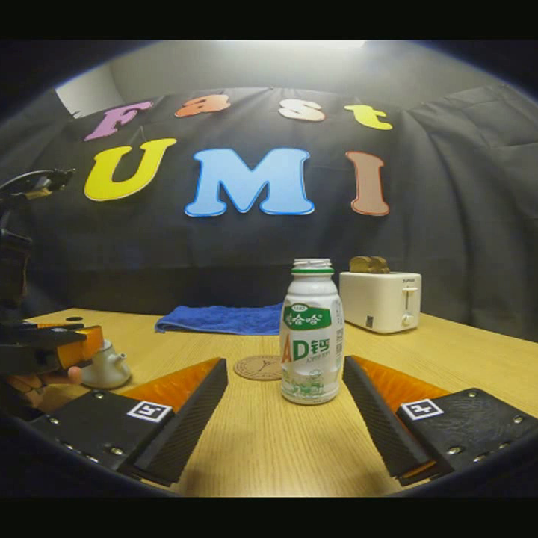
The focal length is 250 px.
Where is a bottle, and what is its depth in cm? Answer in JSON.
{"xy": [310, 323], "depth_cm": 21.7}
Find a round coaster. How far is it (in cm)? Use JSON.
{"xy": [261, 367], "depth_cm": 32.7}
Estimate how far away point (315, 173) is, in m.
0.665
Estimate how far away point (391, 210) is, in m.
0.699
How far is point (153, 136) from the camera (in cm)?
62.2
